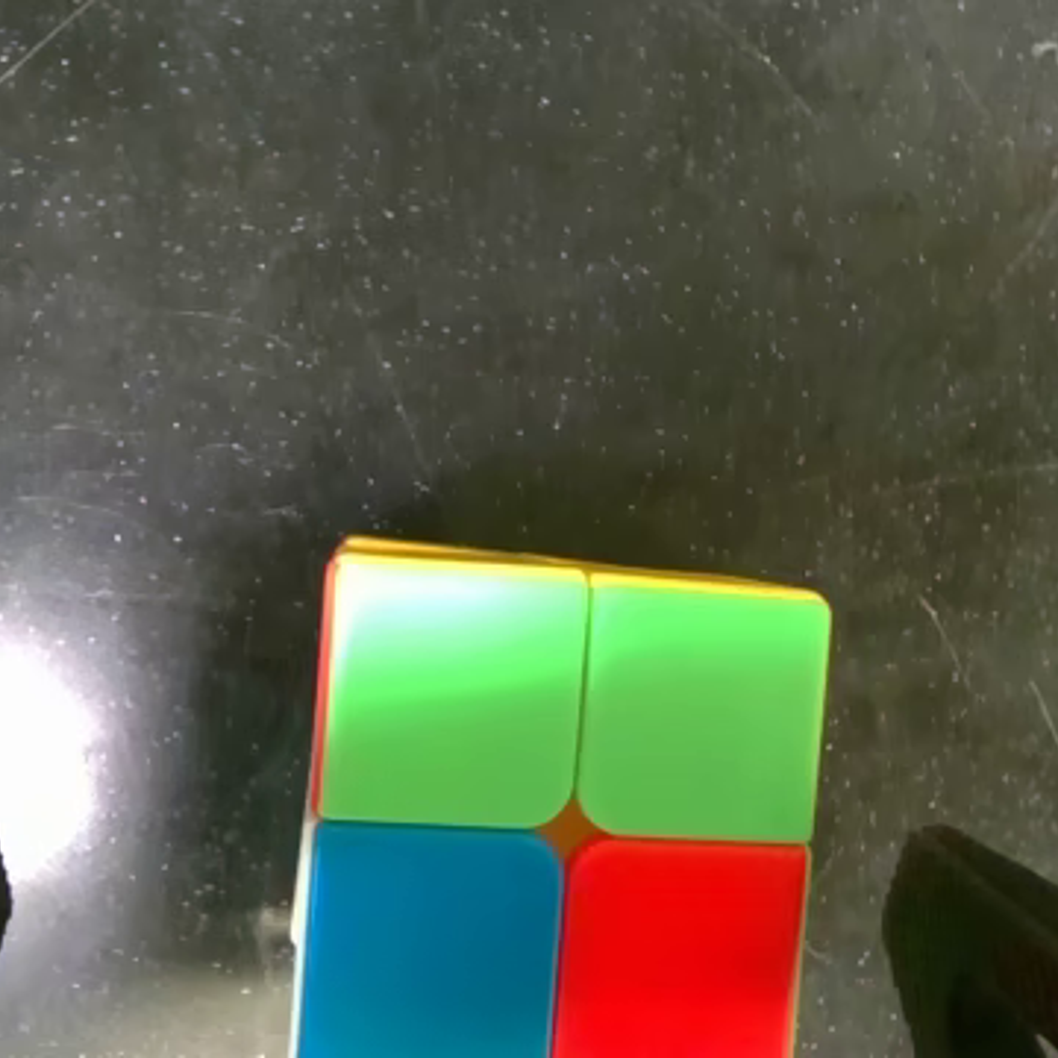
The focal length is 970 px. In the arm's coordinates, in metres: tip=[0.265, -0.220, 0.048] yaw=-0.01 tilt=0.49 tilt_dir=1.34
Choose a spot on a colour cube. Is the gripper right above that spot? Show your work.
Colour cube: pixel (574, 780)
Spot straight below the gripper: (450, 833)
Offset right in the image ≈ 0.011 m
Offset up in the image ≈ 0.007 m
Image right, in the arm's axes = (cos(yaw), sin(yaw)) = (cos(-0.01), sin(-0.01)) = (1.000, -0.010)
Image up, in the arm's axes = (-sin(yaw), cos(yaw)) = (0.010, 1.000)
Move = offset right * image right + offset up * image up = 0.011 * (1.000, -0.010) + 0.007 * (0.010, 1.000) = (0.011, 0.007) m
Goal = tip + move = (0.265, -0.220) + (0.011, 0.007) = (0.276, -0.213) m
Distance to move = sqrt(0.011^2 + 0.007^2) = 0.013 m
Lined up (within 0.02 m)? 0.013 < 0.02, so yes
